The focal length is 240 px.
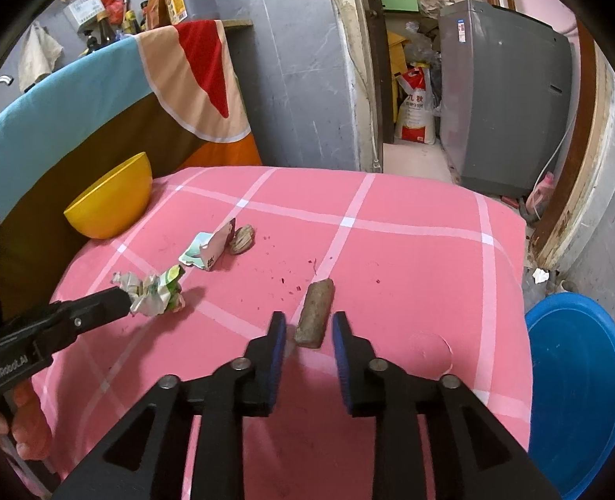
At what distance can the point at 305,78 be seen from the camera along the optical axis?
0.445 m

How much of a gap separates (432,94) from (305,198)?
4.396ft

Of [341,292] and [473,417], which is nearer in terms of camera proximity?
[473,417]

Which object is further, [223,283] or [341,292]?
[223,283]

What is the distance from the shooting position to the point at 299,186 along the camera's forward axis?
0.212 metres

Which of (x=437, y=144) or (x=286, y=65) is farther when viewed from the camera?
(x=437, y=144)

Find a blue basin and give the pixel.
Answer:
(572, 389)

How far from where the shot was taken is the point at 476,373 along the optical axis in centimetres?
7.5

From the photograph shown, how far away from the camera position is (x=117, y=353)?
0.122m

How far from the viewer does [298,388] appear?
0.329 ft

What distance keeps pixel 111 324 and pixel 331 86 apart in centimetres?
56.5

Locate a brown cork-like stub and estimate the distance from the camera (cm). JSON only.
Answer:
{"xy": [315, 318], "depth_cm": 11.7}

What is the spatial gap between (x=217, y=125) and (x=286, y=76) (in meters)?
0.216

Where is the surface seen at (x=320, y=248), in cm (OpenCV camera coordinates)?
(0.9, -0.1, 16.1)

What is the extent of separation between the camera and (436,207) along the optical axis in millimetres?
158

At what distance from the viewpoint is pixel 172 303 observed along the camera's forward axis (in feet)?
0.430

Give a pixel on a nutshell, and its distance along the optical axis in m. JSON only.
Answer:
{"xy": [241, 238], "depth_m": 0.176}

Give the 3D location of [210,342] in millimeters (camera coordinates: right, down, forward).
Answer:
(-57, 54, 125)

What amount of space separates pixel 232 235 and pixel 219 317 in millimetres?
65

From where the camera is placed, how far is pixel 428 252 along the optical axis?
0.132 meters
